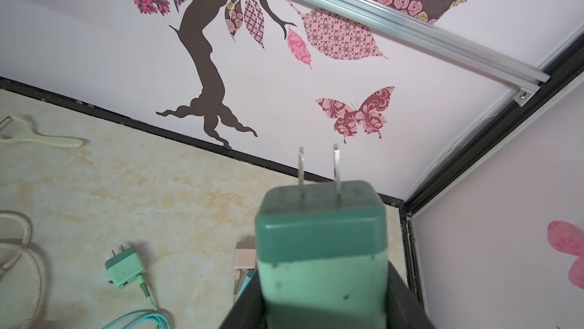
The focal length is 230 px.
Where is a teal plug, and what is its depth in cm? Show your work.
Location: (124, 266)
Opposite edges: (114, 254), (133, 281)
Apparent size = √((133 - 114)² + (281 - 254)²) = 33 px
True size ≈ 5.4 cm
Distance = focal length · true size / apparent size = 230 · 5.4 / 33 = 37.6 cm
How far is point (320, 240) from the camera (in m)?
0.069
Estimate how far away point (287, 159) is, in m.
0.654
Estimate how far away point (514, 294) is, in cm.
39.0
